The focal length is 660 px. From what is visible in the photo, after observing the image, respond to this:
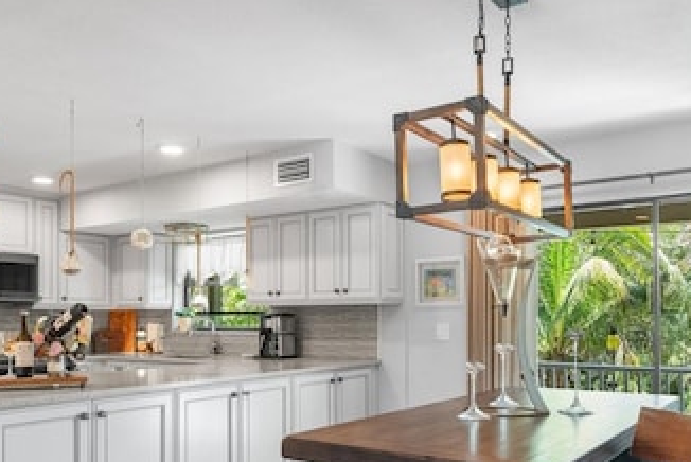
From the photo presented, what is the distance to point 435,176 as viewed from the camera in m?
5.27

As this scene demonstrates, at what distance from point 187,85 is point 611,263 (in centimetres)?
411

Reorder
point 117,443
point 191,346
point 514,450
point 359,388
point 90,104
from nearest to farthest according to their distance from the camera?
point 514,450 < point 117,443 < point 90,104 < point 359,388 < point 191,346

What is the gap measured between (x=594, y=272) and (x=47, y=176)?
15.8 ft

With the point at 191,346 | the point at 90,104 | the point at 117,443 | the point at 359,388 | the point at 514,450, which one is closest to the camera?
the point at 514,450

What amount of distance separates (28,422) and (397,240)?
2992mm

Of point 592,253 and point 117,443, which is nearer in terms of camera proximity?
point 117,443

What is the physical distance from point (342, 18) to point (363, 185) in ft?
6.96

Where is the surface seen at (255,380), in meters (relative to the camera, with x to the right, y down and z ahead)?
(-0.57, 0.97, 4.19)

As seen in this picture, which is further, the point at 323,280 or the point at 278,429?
the point at 323,280

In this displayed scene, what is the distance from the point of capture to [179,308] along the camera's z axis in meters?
6.64

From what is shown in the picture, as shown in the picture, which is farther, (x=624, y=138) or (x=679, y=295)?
(x=679, y=295)

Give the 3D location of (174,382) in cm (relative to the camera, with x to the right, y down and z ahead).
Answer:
(-95, 86, 368)

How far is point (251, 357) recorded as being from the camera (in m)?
5.71

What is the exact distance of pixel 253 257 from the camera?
566cm

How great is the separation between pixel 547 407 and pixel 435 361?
2.32 m

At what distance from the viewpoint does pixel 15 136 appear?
15.0 ft

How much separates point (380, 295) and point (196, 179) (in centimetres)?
179

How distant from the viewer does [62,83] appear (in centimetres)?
359

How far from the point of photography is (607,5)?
2.66 meters

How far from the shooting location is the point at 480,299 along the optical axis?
470 cm

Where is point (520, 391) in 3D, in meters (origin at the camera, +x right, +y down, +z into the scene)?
(0.85, 0.78, 3.11)

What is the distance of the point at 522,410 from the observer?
8.46ft
